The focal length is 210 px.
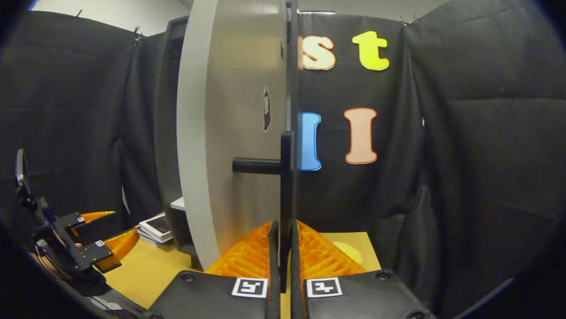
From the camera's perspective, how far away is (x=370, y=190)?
92.1cm

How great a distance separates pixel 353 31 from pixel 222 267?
3.868 ft

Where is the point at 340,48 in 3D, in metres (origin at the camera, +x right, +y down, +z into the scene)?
(0.296, -0.627, 0.842)

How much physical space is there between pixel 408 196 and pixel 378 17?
1137 millimetres

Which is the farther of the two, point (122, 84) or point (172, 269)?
point (122, 84)

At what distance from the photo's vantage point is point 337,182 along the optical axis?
36.79 inches

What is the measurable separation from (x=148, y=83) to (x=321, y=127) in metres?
0.992

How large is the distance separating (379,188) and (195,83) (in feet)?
3.288

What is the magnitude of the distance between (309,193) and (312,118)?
40.4 centimetres

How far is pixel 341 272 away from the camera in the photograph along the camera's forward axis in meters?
0.077

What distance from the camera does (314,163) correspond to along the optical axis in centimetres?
90.8

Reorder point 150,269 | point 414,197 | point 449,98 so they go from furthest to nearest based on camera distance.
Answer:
1. point 414,197
2. point 449,98
3. point 150,269

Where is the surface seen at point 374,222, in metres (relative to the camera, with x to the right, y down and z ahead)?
(0.478, 0.389, 0.937)

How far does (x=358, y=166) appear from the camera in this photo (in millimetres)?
912

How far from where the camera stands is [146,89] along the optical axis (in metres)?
0.879

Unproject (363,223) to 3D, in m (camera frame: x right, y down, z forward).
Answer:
(0.416, 0.388, 0.947)

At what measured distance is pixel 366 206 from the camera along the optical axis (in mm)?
934

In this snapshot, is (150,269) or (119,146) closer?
(150,269)

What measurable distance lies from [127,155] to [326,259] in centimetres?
123.3

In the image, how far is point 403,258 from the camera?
0.773m

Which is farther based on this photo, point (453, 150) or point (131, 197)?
point (131, 197)

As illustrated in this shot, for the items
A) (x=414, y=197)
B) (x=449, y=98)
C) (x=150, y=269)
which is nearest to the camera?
(x=150, y=269)

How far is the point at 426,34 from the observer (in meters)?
0.595
